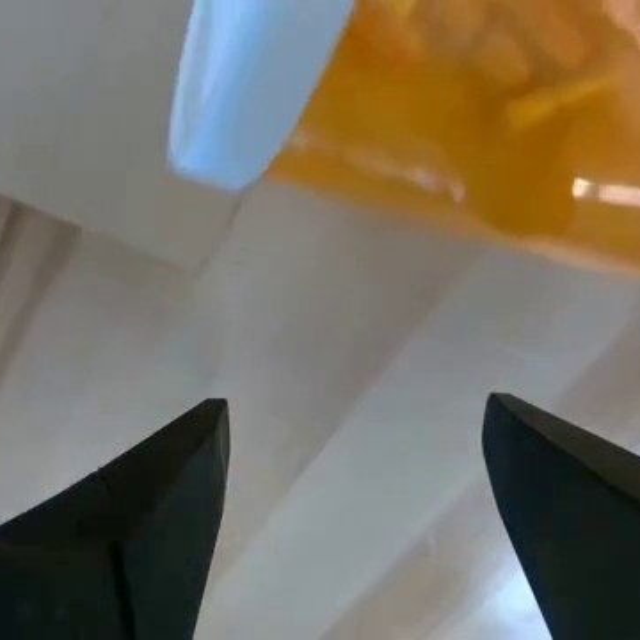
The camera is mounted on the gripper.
Distance from the claw tips to the white cap at pixel (258, 47) is estimated at 7 centimeters.
